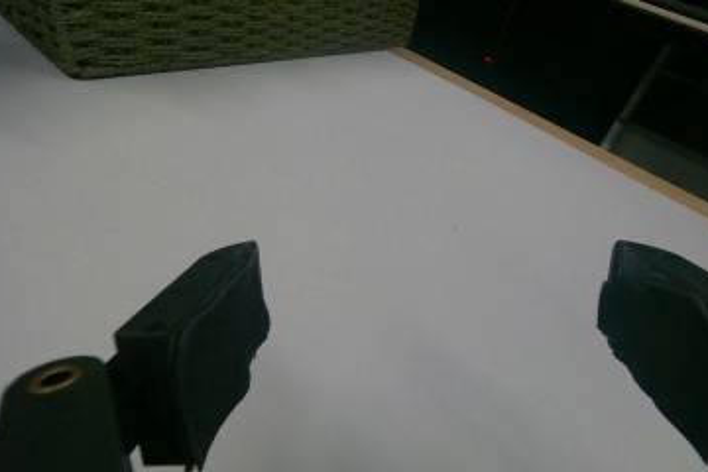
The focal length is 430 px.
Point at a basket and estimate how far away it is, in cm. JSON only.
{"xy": [107, 38], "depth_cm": 29.3}
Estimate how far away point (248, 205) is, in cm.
23.7
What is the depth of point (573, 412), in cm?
18.6
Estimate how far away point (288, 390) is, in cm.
16.2
